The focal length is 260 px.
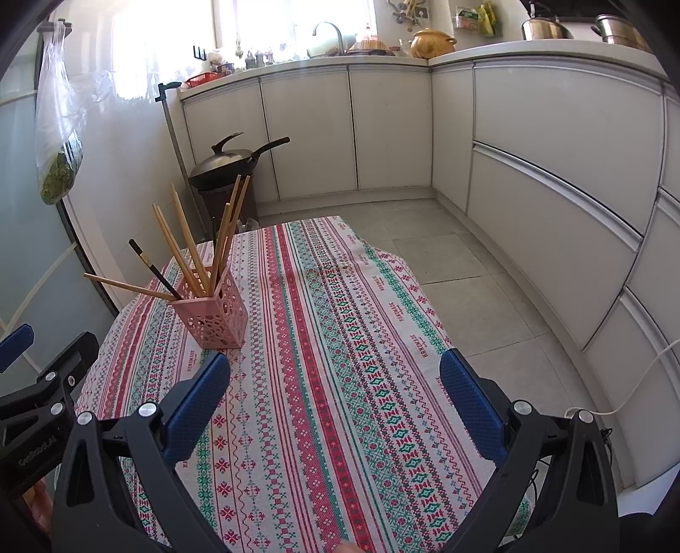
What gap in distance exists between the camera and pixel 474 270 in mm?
834

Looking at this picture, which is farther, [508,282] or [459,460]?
[508,282]

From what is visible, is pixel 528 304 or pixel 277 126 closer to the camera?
pixel 528 304

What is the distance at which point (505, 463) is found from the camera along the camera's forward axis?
4.3 cm

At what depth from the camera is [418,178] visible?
125.2 cm

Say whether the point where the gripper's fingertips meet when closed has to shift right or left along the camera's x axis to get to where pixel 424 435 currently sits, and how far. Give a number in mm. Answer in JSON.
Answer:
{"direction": "right", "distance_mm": 90}

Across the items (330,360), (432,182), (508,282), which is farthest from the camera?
(432,182)

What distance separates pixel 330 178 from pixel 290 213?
27.3 centimetres

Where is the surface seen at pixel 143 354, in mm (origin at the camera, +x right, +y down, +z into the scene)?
(-323, 122, 340)

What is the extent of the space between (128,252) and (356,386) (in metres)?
0.782

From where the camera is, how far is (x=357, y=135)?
1099 millimetres

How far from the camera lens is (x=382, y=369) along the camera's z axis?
30.0 cm

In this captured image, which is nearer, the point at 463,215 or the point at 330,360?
the point at 330,360

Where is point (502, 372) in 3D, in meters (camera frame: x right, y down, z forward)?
(0.409, 0.224, 0.521)

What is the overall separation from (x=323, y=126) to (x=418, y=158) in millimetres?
501

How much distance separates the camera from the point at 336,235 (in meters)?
0.555

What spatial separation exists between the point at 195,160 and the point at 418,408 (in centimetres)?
137.6

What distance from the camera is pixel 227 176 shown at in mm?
896

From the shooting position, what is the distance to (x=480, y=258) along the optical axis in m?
0.885

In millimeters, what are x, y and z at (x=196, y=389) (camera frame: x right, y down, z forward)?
(-49, 38, 78)

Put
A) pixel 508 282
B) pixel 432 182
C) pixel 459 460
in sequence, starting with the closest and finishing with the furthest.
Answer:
pixel 459 460
pixel 508 282
pixel 432 182

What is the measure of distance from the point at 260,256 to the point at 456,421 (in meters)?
0.452

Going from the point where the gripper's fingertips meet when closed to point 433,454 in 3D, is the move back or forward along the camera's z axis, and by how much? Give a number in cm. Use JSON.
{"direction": "forward", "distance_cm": 7.6}

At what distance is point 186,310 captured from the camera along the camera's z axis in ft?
0.957

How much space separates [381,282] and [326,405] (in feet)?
0.740

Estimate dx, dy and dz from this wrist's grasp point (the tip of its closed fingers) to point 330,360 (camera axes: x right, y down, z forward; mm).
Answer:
(-8, 62, 189)

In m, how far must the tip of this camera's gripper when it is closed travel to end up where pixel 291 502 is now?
0.187
